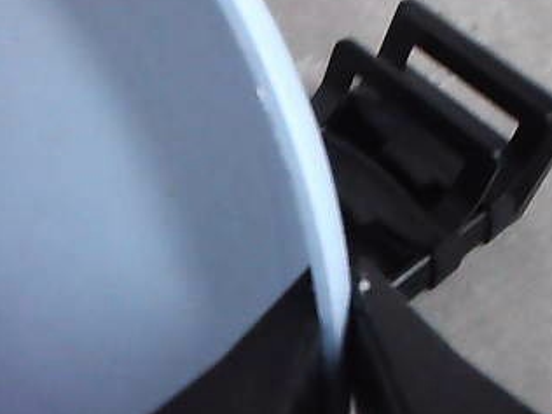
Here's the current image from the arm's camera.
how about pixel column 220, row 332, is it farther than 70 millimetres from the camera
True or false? True
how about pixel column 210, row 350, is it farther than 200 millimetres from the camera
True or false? False
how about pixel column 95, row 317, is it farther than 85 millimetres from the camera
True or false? True
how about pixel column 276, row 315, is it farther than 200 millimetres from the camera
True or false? False
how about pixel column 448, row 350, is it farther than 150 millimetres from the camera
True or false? False
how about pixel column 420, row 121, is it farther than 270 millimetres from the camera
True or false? True
